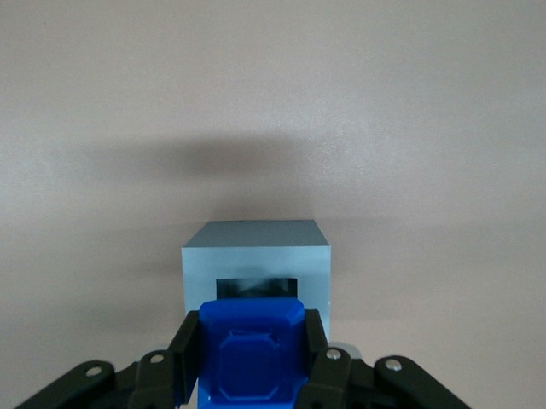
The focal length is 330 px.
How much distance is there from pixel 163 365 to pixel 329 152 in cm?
20.6

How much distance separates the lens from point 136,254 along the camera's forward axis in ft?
0.92

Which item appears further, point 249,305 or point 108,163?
point 108,163

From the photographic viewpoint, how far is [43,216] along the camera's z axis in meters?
0.28

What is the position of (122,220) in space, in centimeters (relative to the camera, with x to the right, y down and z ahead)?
(-13.0, 1.3, 27.6)

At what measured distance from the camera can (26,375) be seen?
0.971ft

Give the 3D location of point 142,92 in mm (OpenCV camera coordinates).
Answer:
(-107, -90, 261)

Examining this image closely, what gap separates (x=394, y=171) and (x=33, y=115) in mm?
297

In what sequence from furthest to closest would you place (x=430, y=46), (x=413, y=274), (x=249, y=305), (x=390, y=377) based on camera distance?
(x=413, y=274) > (x=430, y=46) > (x=249, y=305) > (x=390, y=377)

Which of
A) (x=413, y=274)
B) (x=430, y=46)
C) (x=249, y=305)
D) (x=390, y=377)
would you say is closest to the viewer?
(x=390, y=377)

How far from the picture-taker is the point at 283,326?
0.13m

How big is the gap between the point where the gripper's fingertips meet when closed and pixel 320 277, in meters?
0.06

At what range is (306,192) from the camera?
0.27 m

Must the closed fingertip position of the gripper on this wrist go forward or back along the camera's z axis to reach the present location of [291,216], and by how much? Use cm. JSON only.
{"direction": "forward", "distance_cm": 12.2}

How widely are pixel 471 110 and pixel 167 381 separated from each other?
0.935 feet

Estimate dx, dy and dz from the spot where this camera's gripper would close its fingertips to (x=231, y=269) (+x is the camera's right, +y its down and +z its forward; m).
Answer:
(-0.018, -0.014, 0.046)

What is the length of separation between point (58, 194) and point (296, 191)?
199 millimetres

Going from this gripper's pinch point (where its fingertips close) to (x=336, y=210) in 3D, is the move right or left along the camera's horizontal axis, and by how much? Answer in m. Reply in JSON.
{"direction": "right", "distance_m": 0.060}

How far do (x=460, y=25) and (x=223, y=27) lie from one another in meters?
0.18

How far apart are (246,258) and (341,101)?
149 millimetres

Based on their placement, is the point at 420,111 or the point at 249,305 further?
the point at 420,111

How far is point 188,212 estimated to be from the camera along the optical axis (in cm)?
27.6

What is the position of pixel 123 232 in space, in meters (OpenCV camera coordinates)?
(-0.130, 0.023, 0.278)

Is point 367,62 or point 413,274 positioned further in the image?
point 413,274

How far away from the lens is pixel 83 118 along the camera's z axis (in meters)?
0.26

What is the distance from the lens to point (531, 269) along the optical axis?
285 mm

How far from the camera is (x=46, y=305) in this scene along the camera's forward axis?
0.29m
